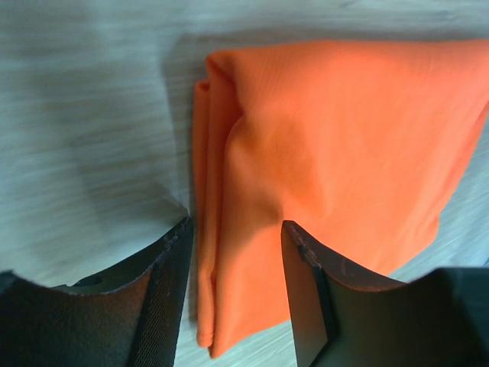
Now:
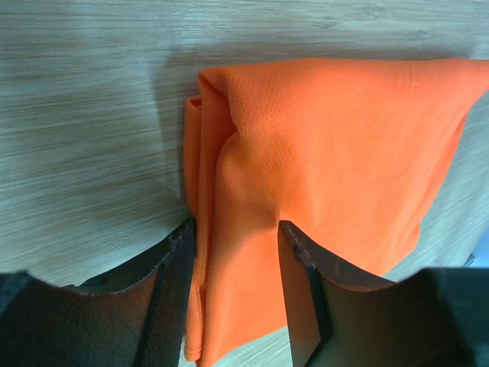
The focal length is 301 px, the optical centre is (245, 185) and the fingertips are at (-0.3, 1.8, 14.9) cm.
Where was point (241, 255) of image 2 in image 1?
[251, 244]
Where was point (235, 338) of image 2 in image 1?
[247, 326]
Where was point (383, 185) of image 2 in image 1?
[400, 172]
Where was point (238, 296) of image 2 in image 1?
[249, 286]
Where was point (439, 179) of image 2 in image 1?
[460, 169]
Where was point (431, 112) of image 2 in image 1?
[453, 96]
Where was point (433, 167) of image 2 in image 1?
[454, 156]
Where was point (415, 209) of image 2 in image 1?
[433, 200]
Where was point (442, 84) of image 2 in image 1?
[464, 68]
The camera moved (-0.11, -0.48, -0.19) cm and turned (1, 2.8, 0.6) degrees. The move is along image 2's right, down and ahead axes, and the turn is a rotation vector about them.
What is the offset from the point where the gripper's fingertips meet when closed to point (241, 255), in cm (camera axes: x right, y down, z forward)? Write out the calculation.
Match in image 1: (251, 244)
Lens distortion: small
With the camera's turn undone = (251, 244) rotated by (-1, -2.8, -0.6) degrees = (237, 249)
Parallax in y = 249 − 255 = -6 px, too small to triangulate
Depth ≈ 14.8 cm
Right of the camera = (x − centre x) × depth ÷ focal length = (241 − 245) × 14.8 ÷ 301 = -0.2 cm
Down from the camera = (y − centre y) × depth ÷ focal length = (255 − 185) × 14.8 ÷ 301 = 3.4 cm
From the fingertips = (right, down, depth) − fingertips = (-0.2, 3.4, 14.8) − (-0.3, 1.8, 14.9) = (0.1, 1.6, -0.1) cm
Between the fingers? yes
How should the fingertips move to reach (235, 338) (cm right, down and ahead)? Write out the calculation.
Match in image 1: (247, 326)
Lens distortion: small
With the camera's turn undone = (247, 326) rotated by (-1, -2.8, -0.6) degrees = (234, 333)
Parallax in y = 333 − 338 = -5 px, too small to triangulate
Depth ≈ 19.7 cm
Right of the camera = (x − centre x) × depth ÷ focal length = (235 − 245) × 19.7 ÷ 301 = -0.7 cm
Down from the camera = (y − centre y) × depth ÷ focal length = (338 − 185) × 19.7 ÷ 301 = 10.0 cm
From the fingertips = (right, down, depth) − fingertips = (-0.7, 10.0, 19.7) − (-0.3, 1.8, 14.9) = (-0.4, 8.2, 4.8) cm
Between the fingers? no
